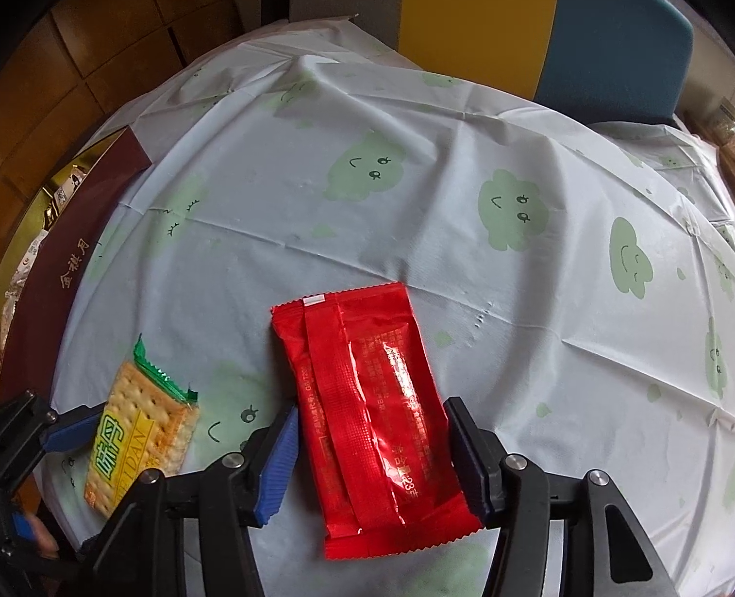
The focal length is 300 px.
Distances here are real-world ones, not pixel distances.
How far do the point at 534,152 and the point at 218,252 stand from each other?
0.223m

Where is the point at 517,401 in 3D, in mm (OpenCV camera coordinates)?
(65, 43, 111)

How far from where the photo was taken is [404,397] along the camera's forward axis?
0.104 meters

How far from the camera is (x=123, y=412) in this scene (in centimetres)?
9.4

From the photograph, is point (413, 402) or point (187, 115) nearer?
point (413, 402)

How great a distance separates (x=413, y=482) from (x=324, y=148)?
19.9cm

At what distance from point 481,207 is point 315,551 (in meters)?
0.191

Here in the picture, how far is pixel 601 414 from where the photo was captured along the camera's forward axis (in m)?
0.104

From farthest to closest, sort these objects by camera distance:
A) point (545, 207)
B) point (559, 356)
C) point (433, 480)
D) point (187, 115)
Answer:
point (187, 115), point (545, 207), point (559, 356), point (433, 480)

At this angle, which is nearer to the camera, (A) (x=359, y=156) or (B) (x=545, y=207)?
(B) (x=545, y=207)

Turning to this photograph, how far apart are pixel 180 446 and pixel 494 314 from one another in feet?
0.502

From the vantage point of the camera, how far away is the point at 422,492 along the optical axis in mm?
89

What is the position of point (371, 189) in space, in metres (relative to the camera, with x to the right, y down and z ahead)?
(0.002, -0.064, 0.166)

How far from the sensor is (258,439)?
0.084 m

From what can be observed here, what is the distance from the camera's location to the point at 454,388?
117mm

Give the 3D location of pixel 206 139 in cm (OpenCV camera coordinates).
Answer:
(-14.6, -14.8, 21.5)

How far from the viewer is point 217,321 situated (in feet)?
0.442

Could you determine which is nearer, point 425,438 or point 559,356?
point 425,438

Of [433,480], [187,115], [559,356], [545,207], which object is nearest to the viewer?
[433,480]

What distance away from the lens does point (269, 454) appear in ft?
0.252

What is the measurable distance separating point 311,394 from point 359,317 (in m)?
0.036

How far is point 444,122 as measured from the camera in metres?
0.195

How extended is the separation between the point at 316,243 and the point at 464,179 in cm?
9.8
